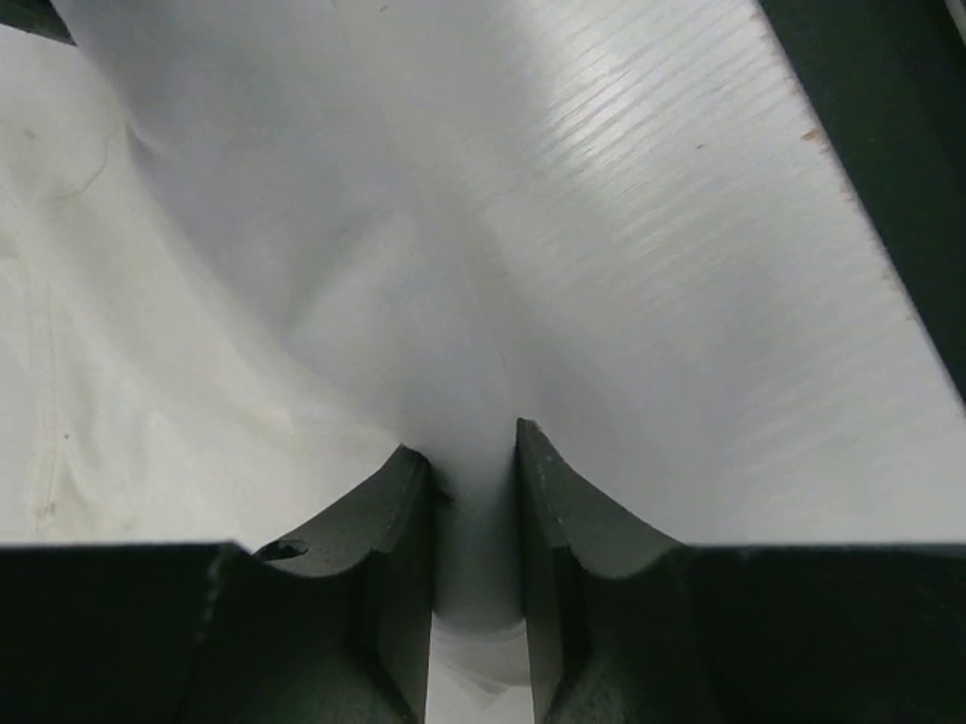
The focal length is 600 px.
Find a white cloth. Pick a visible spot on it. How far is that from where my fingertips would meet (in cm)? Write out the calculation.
Where the fingertips would meet: pixel (478, 443), depth ≈ 14.9 cm
White cloth: pixel (441, 222), depth ≈ 15.7 cm
Ahead = object depth - fingertip depth = 15.7 - 14.9 = 0.8 cm
Right of the fingertips ≈ -1.0 cm
Down from the fingertips ≈ -5.7 cm
Total distance = √(ahead² + right² + down²) = √(0.8² + (-1.0)² + (-5.7)²) = 5.8 cm
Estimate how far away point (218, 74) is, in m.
0.148
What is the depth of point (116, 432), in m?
0.199
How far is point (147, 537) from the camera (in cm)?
21.0
